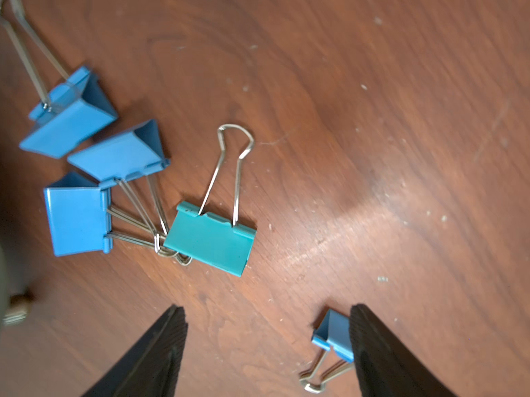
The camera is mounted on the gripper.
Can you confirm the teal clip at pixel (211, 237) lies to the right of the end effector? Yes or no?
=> No
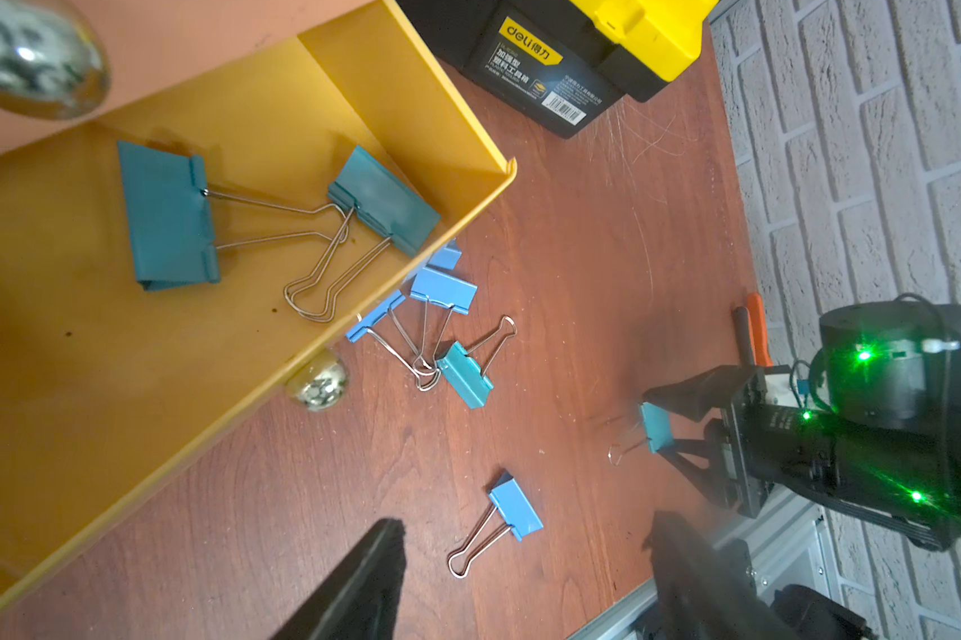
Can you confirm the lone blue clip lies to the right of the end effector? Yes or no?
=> No
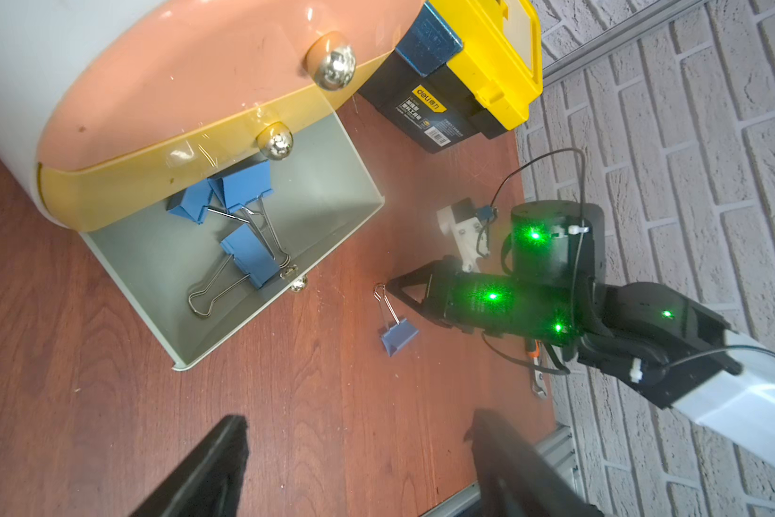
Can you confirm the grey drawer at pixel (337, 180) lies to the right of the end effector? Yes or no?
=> No
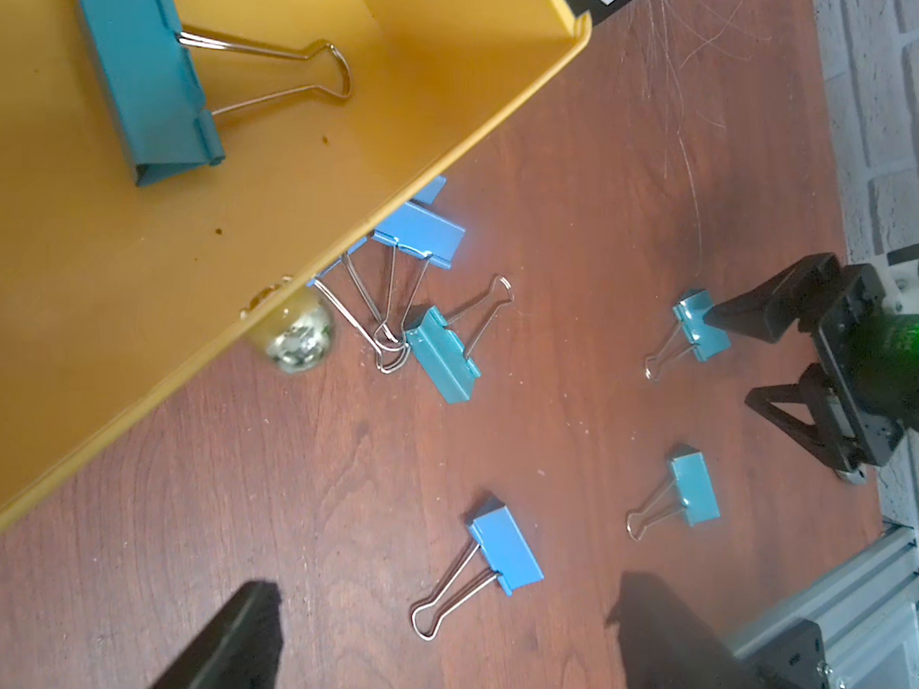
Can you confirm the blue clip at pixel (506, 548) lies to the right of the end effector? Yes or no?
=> Yes
